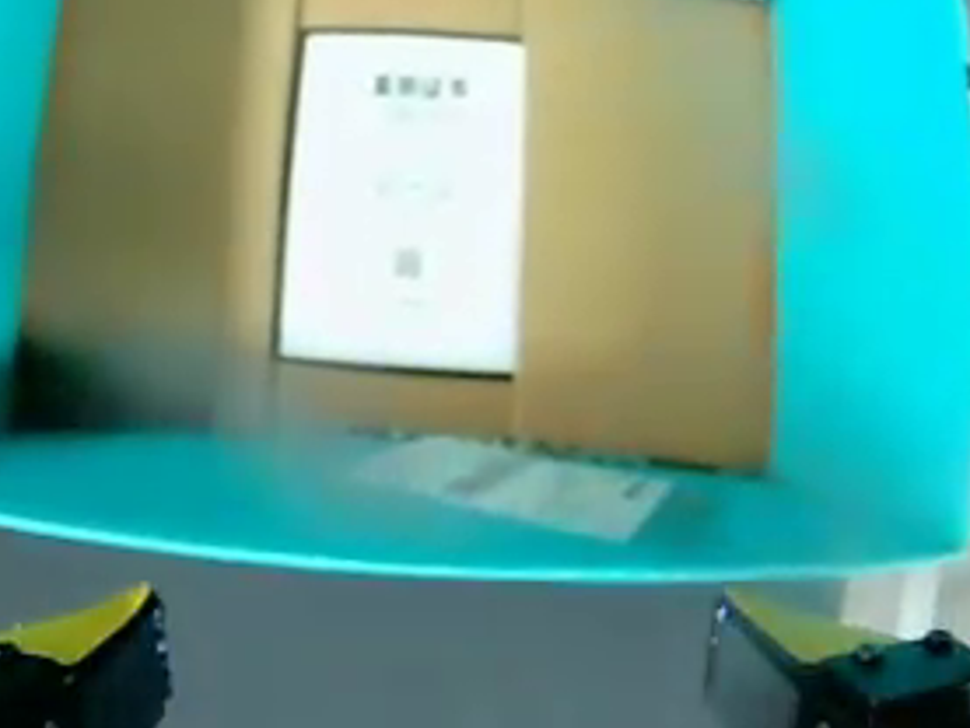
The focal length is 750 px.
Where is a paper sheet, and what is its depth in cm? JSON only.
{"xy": [400, 197], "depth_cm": 34.5}
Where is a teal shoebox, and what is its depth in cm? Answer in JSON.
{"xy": [372, 502], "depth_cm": 24.3}
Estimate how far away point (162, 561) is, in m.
0.35
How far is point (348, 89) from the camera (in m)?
0.34
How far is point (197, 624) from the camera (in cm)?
34.7
